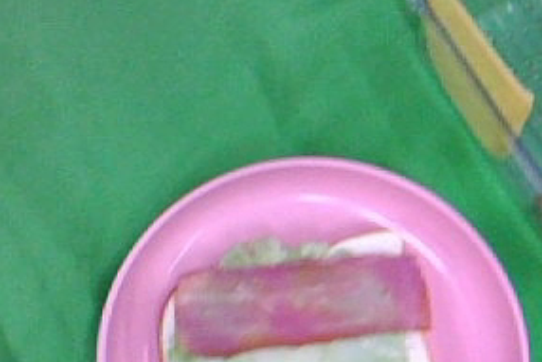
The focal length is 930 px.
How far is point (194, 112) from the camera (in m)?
0.508
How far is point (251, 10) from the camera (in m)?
0.529
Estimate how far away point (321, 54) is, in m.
0.530
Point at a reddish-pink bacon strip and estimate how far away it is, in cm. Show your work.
Position in the image: (232, 309)
Edge pixels: (174, 315), (427, 294)
Size in the image = sqrt((427 - 174)**2 + (315 - 294)**2) = 254 px
Real size ~ 12.5 cm
Distance = focal length * real size / size in the image = 930 * 12.5 / 254 = 45.8 cm
